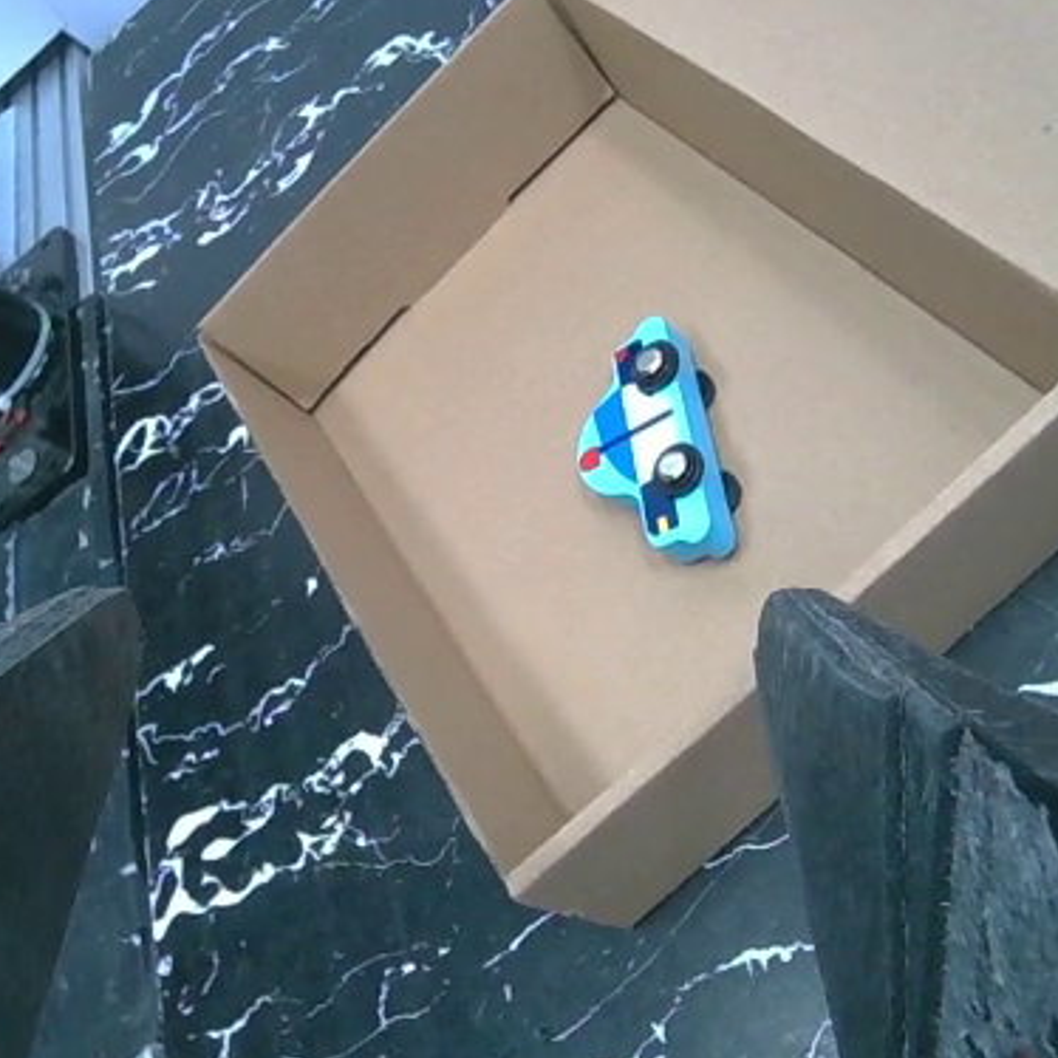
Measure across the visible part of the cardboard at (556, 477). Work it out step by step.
Real span ≈ 18.8 cm
Edges: (371, 645), (882, 186)
Span in the image = √((882 − 371)² + (645 − 186)²) = 687 px
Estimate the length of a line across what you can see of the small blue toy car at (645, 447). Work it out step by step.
Real span ≈ 4.2 cm
Edges: (581, 464), (710, 431)
Span in the image = √((710 − 581)² + (464 − 431)²) = 133 px
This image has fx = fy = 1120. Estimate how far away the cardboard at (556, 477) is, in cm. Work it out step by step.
Distance from the camera = focal length × real span / span in the image = 1120 × 18.8 / 687 = 30.6 cm
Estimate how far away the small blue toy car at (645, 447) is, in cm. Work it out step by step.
Distance from the camera = focal length × real span / span in the image = 1120 × 4.2 / 133 = 35.4 cm
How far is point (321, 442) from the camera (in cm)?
44.0
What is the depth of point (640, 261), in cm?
39.7
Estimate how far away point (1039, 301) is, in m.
0.255
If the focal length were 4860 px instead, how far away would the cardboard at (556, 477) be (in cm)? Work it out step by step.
Distance from the camera = focal length × real span / span in the image = 4860 × 18.8 / 687 = 133.0 cm
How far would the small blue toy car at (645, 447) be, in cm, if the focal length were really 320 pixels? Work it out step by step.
Distance from the camera = focal length × real span / span in the image = 320 × 4.2 / 133 = 10.1 cm
